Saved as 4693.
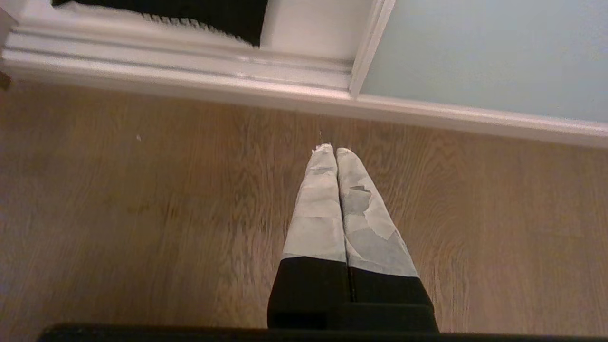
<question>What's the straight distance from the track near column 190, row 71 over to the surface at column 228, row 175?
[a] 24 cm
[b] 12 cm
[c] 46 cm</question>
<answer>a</answer>
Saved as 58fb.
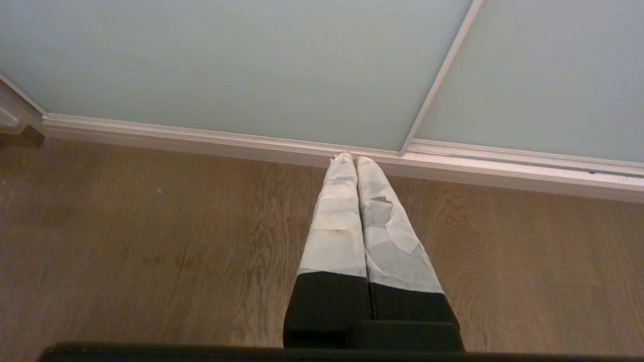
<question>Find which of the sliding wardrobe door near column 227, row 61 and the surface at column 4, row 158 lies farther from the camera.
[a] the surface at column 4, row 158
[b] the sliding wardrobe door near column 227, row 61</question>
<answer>a</answer>
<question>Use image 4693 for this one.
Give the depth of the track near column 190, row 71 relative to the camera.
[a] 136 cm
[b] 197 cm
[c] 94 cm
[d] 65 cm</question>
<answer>d</answer>
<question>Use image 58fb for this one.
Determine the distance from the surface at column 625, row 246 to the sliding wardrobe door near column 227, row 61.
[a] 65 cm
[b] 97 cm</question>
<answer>b</answer>
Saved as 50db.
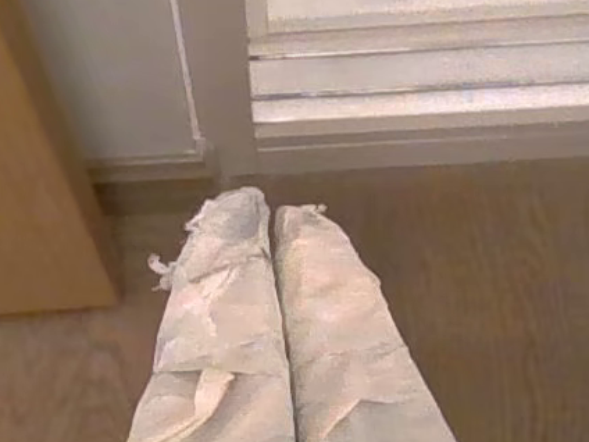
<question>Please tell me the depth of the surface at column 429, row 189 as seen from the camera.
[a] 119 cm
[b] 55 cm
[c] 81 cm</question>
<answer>c</answer>
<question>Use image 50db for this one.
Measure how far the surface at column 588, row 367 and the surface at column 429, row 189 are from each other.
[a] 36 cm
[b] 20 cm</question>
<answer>b</answer>
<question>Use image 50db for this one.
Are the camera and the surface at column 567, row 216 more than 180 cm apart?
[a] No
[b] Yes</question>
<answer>a</answer>
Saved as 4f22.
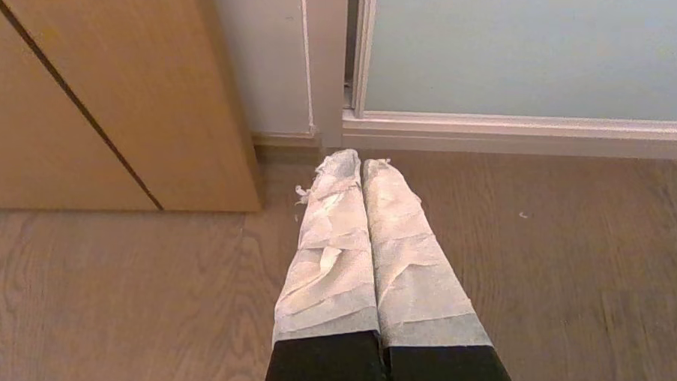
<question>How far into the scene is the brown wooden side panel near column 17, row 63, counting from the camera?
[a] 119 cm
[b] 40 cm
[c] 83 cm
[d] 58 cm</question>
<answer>b</answer>
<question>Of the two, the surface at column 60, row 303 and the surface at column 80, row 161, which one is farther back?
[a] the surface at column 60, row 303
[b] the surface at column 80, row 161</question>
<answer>a</answer>
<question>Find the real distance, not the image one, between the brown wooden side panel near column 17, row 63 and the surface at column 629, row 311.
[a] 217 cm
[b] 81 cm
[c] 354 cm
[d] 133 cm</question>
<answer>b</answer>
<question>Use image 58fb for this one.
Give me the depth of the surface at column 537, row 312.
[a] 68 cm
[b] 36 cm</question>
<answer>a</answer>
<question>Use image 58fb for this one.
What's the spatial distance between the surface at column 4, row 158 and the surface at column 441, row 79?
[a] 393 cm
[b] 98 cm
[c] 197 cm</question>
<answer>b</answer>
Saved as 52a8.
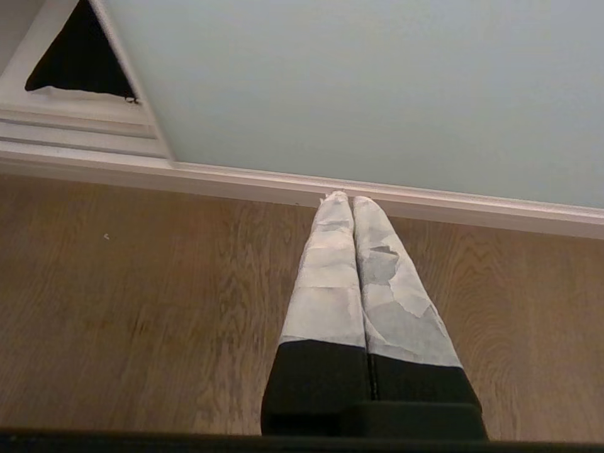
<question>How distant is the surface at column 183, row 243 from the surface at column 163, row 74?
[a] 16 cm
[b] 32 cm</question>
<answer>b</answer>
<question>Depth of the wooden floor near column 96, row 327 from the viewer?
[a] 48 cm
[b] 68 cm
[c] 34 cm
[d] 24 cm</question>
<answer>b</answer>
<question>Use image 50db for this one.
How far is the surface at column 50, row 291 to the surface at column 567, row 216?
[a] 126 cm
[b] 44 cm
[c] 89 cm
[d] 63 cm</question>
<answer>b</answer>
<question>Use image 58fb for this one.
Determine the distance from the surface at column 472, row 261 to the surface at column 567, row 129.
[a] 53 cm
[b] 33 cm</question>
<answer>b</answer>
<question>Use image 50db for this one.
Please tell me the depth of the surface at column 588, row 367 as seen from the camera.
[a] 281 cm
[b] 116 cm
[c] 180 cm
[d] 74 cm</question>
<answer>d</answer>
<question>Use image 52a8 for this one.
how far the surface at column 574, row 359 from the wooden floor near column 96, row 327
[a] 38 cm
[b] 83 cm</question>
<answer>b</answer>
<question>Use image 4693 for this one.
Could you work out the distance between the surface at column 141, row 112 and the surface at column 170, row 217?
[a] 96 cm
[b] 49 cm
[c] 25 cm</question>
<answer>c</answer>
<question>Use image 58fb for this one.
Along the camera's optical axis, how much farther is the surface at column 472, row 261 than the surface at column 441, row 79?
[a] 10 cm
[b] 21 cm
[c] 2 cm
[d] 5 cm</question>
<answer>b</answer>
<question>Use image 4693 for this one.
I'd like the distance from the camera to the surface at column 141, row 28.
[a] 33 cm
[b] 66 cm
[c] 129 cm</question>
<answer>b</answer>
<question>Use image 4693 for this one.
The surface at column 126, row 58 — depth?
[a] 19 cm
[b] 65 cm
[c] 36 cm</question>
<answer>b</answer>
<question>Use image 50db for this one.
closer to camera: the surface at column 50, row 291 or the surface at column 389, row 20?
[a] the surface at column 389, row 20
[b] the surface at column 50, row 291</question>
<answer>b</answer>
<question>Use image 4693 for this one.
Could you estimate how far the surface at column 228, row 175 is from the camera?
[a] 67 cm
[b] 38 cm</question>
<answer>a</answer>
